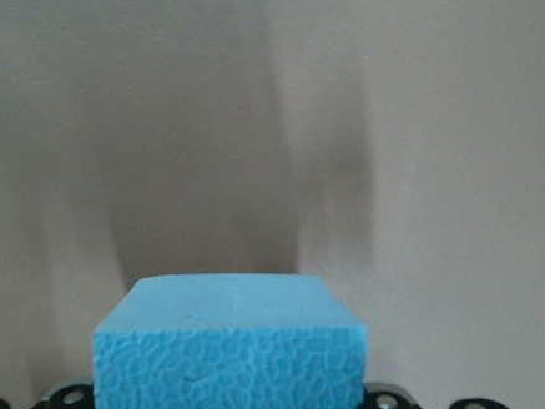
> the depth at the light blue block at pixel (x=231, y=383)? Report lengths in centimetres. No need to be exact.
10 centimetres
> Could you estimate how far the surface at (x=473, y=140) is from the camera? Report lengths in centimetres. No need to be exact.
18 centimetres
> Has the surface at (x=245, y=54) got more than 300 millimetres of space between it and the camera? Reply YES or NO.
NO
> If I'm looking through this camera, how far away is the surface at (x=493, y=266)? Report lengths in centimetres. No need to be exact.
19 centimetres
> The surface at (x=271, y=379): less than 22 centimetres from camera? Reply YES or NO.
YES
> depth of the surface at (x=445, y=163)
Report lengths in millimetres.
178 millimetres
